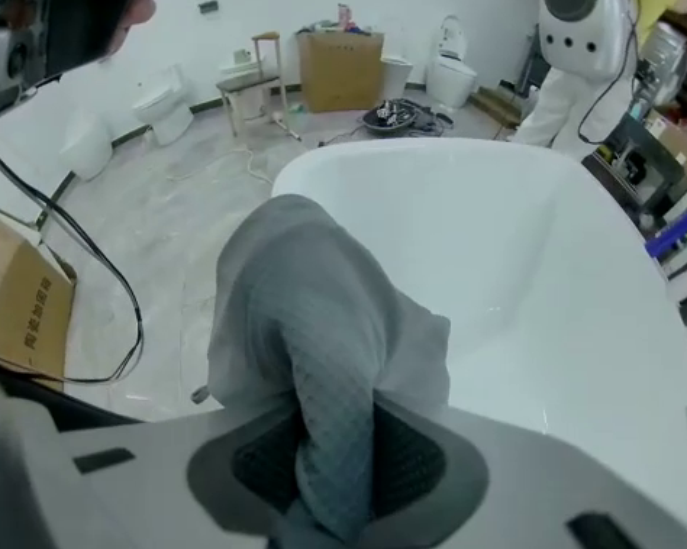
The depth of the point at x=144, y=251 is 1017 millimetres.
In camera coordinates, the point at x=344, y=206 has a depth of 299 millimetres.
The camera is separated from the point at x=213, y=112 by 1869 millimetres.
The estimated distance from the point at x=344, y=206 to the point at x=213, y=112 is 2697 millimetres.
Seen from the camera, of the point at x=402, y=97 and the point at x=202, y=145 the further one is the point at x=402, y=97.
The camera's distance to the point at x=210, y=284 is greater than its distance to the point at x=413, y=162 by 632 millimetres.
Straight-line distance, the point at x=402, y=97 to the point at x=413, y=162: 2686 millimetres.
A string stretched from the point at x=144, y=251 to the point at x=202, y=145 would measure 1078 millimetres.
